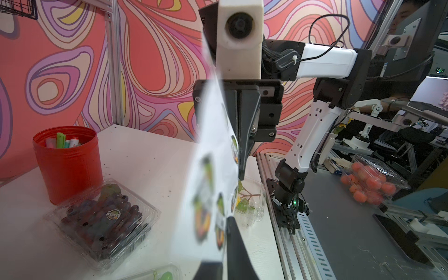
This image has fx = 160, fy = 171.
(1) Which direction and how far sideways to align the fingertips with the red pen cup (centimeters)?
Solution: Measured sideways from the fingers, the position of the red pen cup is 34.3 centimetres left.
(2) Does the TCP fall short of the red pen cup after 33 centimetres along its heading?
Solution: No.
